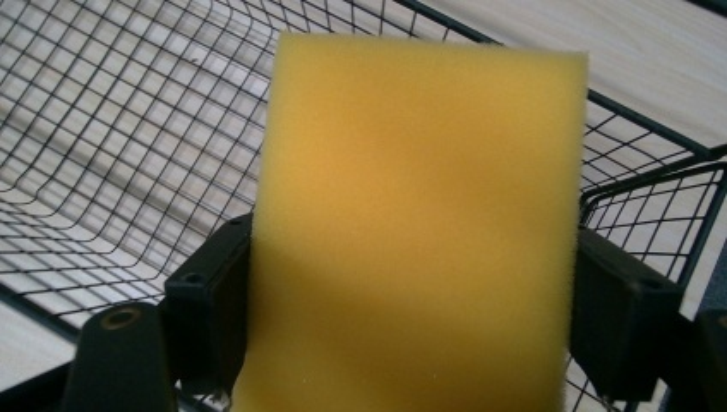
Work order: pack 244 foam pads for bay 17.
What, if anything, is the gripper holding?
It is holding a yellow sponge between its fingers.
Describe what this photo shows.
A yellow foam block fills the middle of the view, with a black gripper finger on each side of it. Behind it is a dark wire mesh basket on a pale surface with a faint wood-like grain.
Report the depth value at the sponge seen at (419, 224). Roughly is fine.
3 in or so.
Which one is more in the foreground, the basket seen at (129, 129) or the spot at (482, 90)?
The spot at (482, 90), by the look of it.
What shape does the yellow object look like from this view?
Roughly rectangular
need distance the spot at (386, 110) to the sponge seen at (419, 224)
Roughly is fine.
approx 1 in
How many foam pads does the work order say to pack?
244 foam pads
